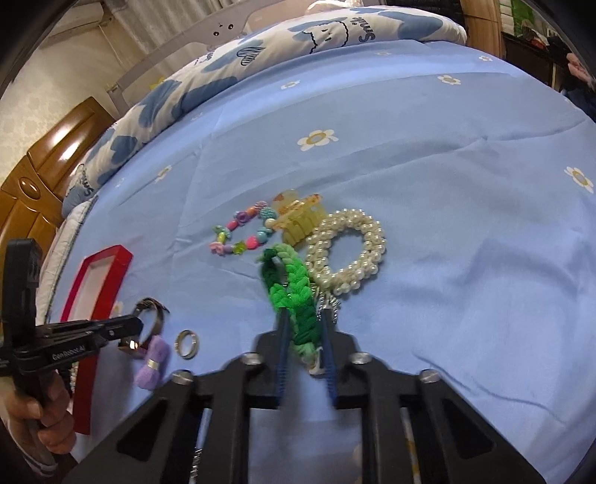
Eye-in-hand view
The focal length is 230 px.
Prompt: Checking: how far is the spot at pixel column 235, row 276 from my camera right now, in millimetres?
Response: 179mm

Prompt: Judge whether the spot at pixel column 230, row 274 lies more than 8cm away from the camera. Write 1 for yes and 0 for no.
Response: 1

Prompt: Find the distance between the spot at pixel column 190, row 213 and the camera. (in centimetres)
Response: 25.6cm

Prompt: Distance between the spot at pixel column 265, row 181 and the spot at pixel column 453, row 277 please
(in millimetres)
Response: 198mm

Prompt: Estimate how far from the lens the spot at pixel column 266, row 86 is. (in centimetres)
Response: 47.9cm

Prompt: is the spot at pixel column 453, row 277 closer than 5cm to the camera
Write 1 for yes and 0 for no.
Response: 0

